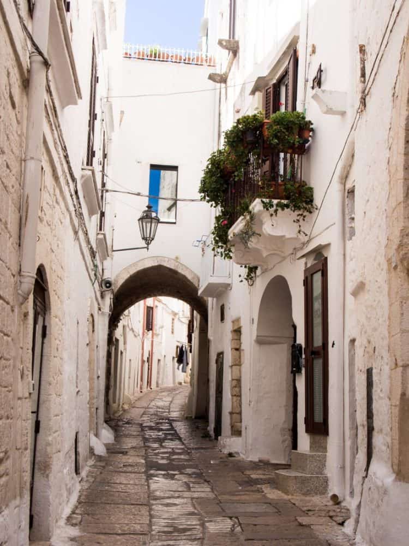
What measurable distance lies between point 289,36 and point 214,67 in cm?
947

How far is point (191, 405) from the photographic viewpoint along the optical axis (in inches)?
878

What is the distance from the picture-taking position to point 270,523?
20.2 ft

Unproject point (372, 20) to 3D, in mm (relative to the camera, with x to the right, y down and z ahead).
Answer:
(1412, -2117, 5863)

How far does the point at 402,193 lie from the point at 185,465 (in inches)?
269

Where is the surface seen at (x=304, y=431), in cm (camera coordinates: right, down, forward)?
(122, 192, 851)

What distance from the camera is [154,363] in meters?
45.4

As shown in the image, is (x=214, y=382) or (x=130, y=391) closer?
(x=214, y=382)

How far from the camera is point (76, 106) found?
25.1 feet

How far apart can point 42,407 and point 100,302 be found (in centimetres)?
917

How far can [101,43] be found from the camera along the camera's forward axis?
1105cm

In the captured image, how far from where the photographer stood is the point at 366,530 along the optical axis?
522 centimetres

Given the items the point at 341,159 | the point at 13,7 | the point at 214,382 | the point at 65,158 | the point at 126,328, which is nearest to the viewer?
the point at 13,7

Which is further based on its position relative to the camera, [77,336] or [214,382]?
[214,382]

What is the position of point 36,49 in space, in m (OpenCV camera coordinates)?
(-1.05, -1.40, 4.37)

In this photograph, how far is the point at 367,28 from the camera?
6109mm

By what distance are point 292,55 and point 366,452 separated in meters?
6.28

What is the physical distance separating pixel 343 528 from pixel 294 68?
647 cm

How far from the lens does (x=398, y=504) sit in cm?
462

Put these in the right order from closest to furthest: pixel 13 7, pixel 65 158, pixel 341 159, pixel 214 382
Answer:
pixel 13 7
pixel 65 158
pixel 341 159
pixel 214 382

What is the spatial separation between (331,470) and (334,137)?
3695 millimetres

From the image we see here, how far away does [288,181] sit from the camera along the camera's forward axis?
29.1 feet

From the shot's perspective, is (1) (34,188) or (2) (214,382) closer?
(1) (34,188)
